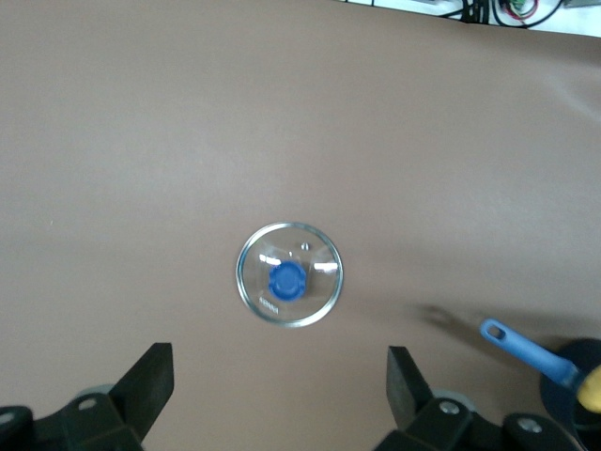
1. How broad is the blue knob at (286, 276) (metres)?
0.053 metres
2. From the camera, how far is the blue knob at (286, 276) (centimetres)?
54.4 centimetres
